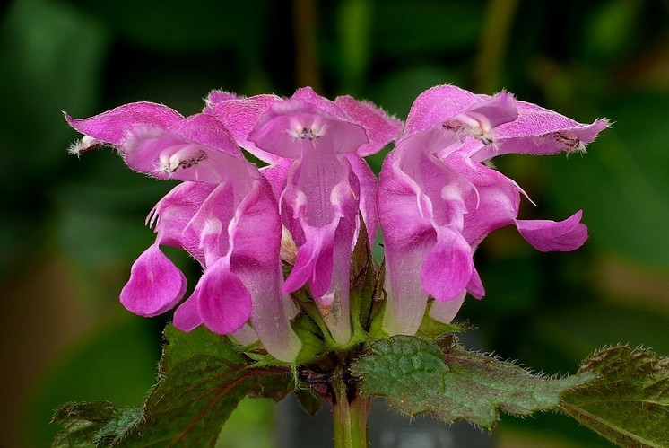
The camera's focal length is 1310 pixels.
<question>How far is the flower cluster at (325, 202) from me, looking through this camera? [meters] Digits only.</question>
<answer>0.106</answer>
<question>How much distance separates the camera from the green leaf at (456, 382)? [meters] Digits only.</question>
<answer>0.099</answer>
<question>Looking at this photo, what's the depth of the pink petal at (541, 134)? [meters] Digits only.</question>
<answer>0.105</answer>
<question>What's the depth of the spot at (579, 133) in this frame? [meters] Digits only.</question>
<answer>0.106</answer>
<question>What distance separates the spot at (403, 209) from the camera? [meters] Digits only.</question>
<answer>0.105</answer>
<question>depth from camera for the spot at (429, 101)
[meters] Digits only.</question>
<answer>0.105</answer>
